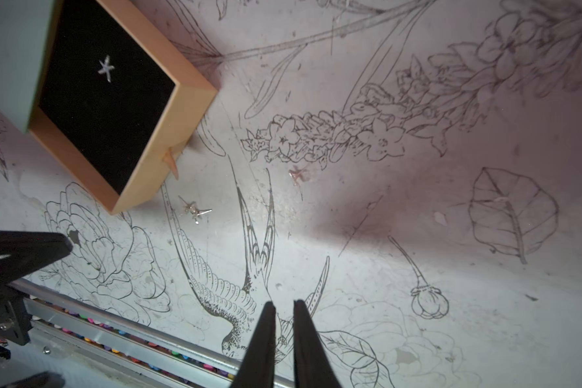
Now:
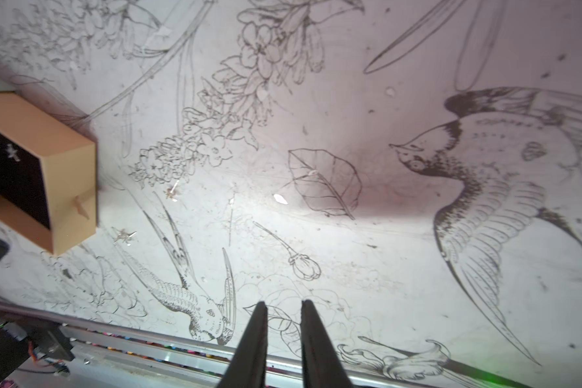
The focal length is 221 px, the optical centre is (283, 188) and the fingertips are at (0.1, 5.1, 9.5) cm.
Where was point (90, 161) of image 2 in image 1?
[202, 110]
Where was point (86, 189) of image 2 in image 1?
[179, 141]
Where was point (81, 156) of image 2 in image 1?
[200, 100]
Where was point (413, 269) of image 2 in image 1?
[570, 334]
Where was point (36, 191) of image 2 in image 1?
[117, 125]
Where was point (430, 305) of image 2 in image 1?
[570, 379]
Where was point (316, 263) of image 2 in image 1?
[448, 301]
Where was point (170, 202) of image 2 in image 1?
[283, 186]
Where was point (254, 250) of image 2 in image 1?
[370, 268]
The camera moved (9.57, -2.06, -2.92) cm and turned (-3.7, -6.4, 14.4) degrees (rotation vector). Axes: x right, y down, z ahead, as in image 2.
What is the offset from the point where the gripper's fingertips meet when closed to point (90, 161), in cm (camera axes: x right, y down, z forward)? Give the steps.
Same point in image 1: (202, 110)
Lens distortion: small
Without the rotation = (202, 110) rotated by (3.7, 6.4, -14.4) degrees = (209, 116)
Shift in x = 209 - 90 = 119 px
Pixels from centre = 209 - 283 = -74 px
Depth = (focal length * move right - pixels from centre * move ahead) / shift = (221 * 9.57 - (-74) * (-2.92)) / 119 = (2114.97 - 216.08) / 119 = 1898.89 / 119 = 16.0 cm
Right of the camera = (x - centre x) * depth / focal length = (90 - 283) * 16.0 / 221 = -14.0 cm
Down from the camera = (y - centre y) * depth / focal length = (161 - 188) * 16.0 / 221 = -2.0 cm
From the fingertips = (right, down, depth) - fingertips = (-14.0, -2.0, 16.0) - (0.1, 5.1, 9.5) = (-14.1, -7.1, 6.5) cm
Is that point where the fingertips would close? no
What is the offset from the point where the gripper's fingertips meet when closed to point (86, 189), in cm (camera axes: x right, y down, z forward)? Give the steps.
Same point in image 1: (179, 141)
Lens distortion: small
Without the rotation = (179, 141) rotated by (3.7, 6.4, -14.4) degrees = (197, 152)
Shift in x = 197 - 86 = 111 px
Pixels from centre = 197 - 283 = -86 px
Depth = (focal length * move right - pixels from centre * move ahead) / shift = (221 * 9.57 - (-86) * (-2.92)) / 111 = (2114.97 - 251.12) / 111 = 1863.85 / 111 = 16.8 cm
Right of the camera = (x - centre x) * depth / focal length = (86 - 283) * 16.8 / 221 = -15.0 cm
Down from the camera = (y - centre y) * depth / focal length = (189 - 188) * 16.8 / 221 = 0.1 cm
From the fingertips = (right, down, depth) - fingertips = (-15.0, 0.1, 16.8) - (0.1, 5.1, 9.5) = (-15.1, -5.0, 7.3) cm
Is that point where the fingertips would close? no
